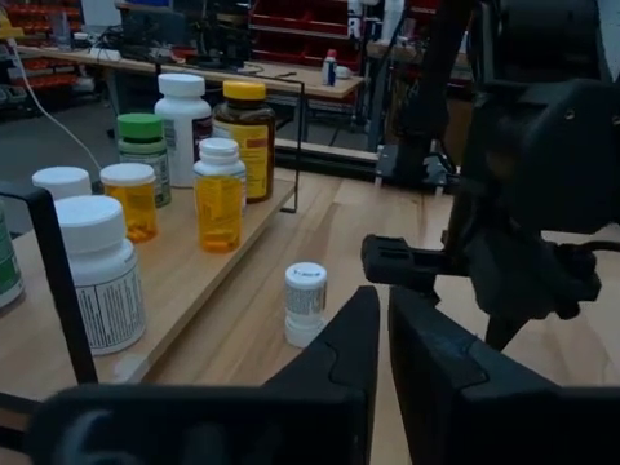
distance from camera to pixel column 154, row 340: 11.9 in.
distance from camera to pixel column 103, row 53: 95.2 in.
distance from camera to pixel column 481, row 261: 10.5 in.
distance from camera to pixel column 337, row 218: 23.7 in.
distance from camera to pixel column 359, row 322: 3.2 in.
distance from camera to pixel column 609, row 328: 16.0 in.
